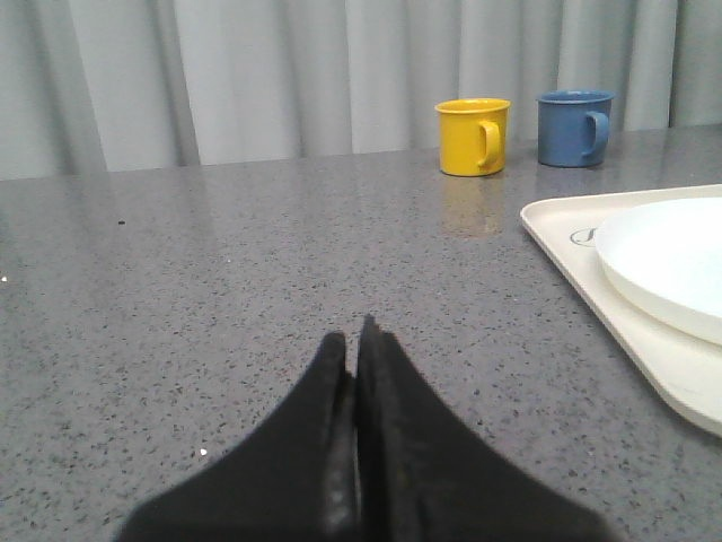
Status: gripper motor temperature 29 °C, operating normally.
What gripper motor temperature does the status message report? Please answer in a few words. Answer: 29 °C
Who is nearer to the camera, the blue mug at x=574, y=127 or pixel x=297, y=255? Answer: pixel x=297, y=255
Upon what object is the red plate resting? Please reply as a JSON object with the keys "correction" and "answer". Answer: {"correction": "The plate is white, not red.", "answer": "It is resting on a cream tray."}
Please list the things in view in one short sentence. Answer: In view are a yellow mug, a blue mug, a white plate on a cream tray, a speckled grey counter, a pale panelled wall and dark gripper jaws.
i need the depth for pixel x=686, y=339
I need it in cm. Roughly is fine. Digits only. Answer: 27
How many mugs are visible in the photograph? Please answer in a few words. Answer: Two mugs
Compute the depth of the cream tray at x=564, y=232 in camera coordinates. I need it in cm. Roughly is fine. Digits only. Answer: 41
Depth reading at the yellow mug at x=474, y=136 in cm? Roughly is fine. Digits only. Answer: 54
